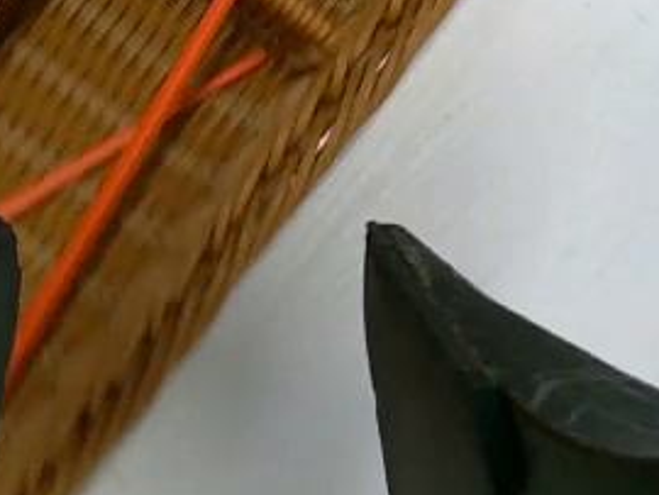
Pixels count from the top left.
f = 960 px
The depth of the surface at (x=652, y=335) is 359 millimeters.
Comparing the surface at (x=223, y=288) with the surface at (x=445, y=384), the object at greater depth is the surface at (x=223, y=288).
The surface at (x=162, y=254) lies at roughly 303 millimeters from the camera.
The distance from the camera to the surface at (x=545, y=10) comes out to 337 millimeters.
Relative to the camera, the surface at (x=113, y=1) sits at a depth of 298 millimeters.
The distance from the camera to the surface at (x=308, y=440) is 334 millimeters.
